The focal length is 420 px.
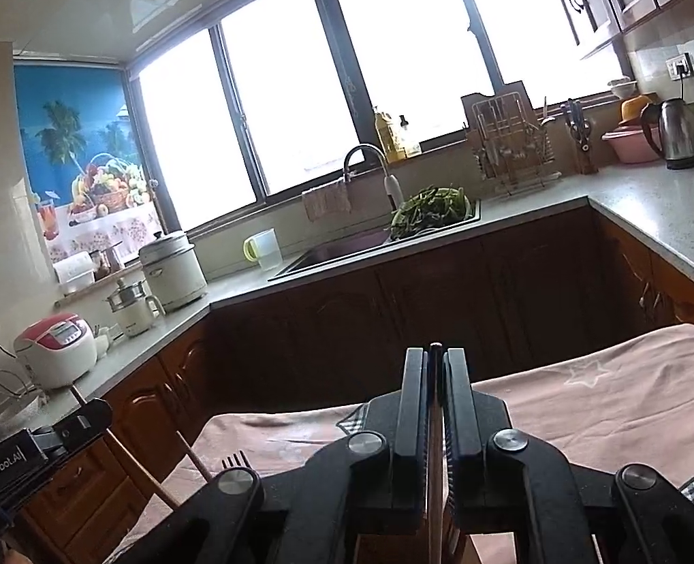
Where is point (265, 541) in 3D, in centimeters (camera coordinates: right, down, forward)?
(-1.8, 4.9, 6.7)

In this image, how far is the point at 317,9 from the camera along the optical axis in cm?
182.3

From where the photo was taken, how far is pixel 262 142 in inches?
85.26

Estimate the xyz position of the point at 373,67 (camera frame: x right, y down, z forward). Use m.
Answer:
(0.097, -1.043, 1.866)

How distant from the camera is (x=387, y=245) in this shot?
139.8cm

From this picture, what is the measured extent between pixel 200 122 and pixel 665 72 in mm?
2368

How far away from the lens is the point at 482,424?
0.087 meters

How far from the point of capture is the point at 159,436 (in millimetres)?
1222

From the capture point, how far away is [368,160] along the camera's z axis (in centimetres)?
181.6

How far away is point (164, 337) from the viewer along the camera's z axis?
53.82 inches

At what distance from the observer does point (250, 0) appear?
1877 mm

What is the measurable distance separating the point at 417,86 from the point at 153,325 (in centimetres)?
159.2

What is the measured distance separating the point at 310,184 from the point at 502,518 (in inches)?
83.05

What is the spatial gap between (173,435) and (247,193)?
1.404m

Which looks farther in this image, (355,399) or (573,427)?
(355,399)

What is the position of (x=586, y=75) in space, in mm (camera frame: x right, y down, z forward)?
(1071, -956, 1534)

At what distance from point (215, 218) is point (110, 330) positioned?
977 mm

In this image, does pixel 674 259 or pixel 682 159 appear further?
pixel 682 159

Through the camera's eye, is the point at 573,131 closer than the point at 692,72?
No

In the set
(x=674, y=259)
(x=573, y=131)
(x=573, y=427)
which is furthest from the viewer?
(x=573, y=131)

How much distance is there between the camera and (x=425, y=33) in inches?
68.23

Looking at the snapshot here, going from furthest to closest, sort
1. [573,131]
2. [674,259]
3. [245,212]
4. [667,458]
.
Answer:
[245,212] → [573,131] → [674,259] → [667,458]

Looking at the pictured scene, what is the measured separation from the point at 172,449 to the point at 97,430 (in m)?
1.231
